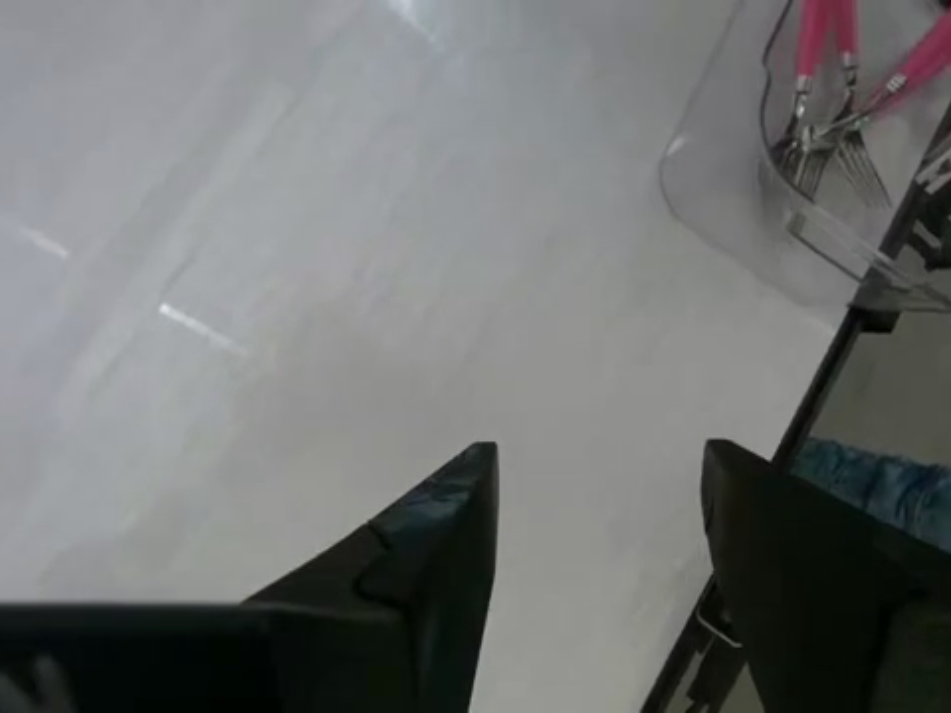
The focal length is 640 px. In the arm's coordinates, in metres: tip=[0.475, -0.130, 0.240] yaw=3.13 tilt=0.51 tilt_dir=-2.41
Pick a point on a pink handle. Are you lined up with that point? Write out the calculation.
Pink handle: pixel (811, 42)
Spot straight below the gripper: (378, 394)
Error right in the picture ≈ 0.261 m
Error up in the picture ≈ 0.215 m
Picture right, in the arm's axes = (cos(yaw), sin(yaw)) = (cos(3.13), sin(3.13)) = (-1.000, 0.012)
Picture up, in the arm's axes = (-sin(yaw), cos(yaw)) = (-0.012, -1.000)
Move = error right * picture right + error up * picture up = 0.261 * (-1.000, 0.012) + 0.215 * (-0.012, -1.000) = (-0.264, -0.212) m
Target = tip + move = (0.475, -0.130) + (-0.264, -0.212) = (0.211, -0.342) m
Length of the move = sqrt((-0.264)^2 + (-0.212)^2) = 0.339 m
Lined up (within 0.02 m)? 0.339 >= 0.02, so no
